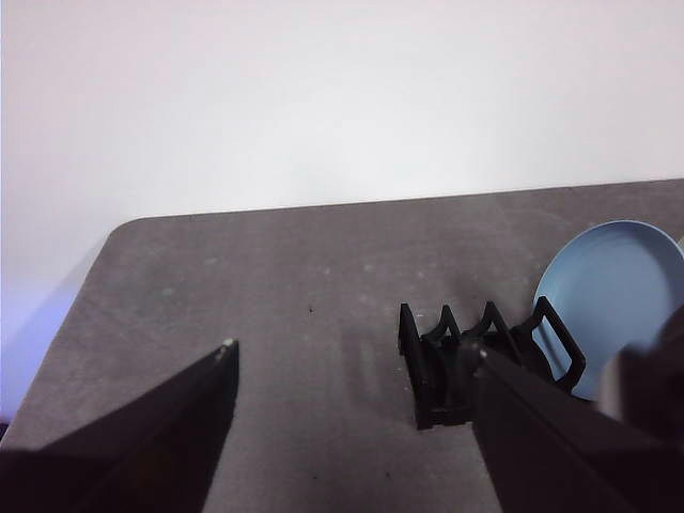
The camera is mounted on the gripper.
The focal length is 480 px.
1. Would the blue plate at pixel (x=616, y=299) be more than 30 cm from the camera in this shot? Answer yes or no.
yes
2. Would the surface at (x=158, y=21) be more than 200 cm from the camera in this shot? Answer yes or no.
no
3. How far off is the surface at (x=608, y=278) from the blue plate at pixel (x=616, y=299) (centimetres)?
2.9
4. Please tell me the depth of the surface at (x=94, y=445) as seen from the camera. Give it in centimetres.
7.9
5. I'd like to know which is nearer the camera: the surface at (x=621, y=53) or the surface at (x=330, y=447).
surface at (x=330, y=447)
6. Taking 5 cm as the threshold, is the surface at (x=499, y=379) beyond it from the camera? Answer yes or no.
yes
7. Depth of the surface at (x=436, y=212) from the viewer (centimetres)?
89.3
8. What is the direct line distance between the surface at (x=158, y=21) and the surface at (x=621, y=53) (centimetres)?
74.7
